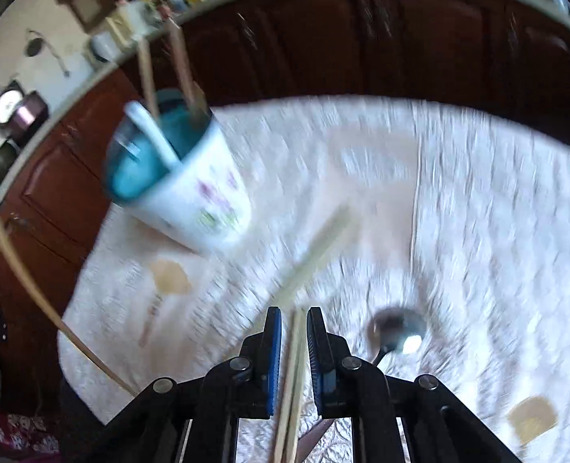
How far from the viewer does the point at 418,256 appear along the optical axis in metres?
0.19

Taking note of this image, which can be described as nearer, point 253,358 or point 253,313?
point 253,358

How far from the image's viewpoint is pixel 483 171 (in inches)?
7.29

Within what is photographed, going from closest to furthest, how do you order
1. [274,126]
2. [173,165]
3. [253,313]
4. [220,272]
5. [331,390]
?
[331,390]
[173,165]
[253,313]
[220,272]
[274,126]

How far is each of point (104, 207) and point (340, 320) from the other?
1316mm

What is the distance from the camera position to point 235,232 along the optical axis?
256 mm

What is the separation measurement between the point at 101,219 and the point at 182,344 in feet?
3.92

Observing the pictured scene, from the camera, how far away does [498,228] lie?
174mm

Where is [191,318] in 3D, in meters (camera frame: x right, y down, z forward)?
(-0.094, 0.085, 0.226)

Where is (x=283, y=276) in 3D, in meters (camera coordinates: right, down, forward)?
(-0.001, 0.040, 0.224)

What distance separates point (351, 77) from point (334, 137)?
2.227 ft

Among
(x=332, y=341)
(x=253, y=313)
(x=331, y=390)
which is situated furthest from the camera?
(x=253, y=313)

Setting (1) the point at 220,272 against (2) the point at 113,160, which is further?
(1) the point at 220,272

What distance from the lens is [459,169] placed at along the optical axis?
0.20 m

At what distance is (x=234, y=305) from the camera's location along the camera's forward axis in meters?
0.22

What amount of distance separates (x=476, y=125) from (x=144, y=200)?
31.5cm

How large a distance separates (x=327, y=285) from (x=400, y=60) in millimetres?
793

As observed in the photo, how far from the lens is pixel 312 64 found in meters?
0.74

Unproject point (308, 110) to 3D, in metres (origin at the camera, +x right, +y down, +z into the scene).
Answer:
(0.026, -0.141, 0.267)

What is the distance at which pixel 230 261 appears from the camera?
9.79 inches

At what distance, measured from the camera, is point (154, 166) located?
0.21 m

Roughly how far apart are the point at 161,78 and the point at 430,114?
1215mm

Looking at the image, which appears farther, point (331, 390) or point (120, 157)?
point (120, 157)
